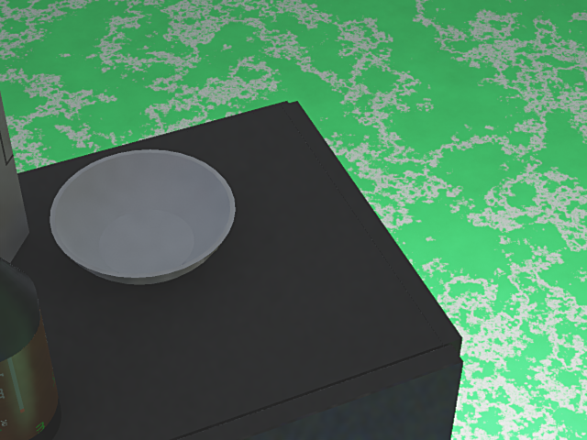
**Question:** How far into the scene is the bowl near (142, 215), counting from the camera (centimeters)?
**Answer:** 76.9

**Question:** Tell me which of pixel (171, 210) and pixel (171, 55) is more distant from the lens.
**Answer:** pixel (171, 55)

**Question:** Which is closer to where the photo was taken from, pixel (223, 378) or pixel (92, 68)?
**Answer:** pixel (223, 378)

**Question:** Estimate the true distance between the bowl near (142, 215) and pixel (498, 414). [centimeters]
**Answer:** 71.4

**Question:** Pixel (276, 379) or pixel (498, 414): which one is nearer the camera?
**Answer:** pixel (276, 379)

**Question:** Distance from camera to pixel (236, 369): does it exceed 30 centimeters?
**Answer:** Yep

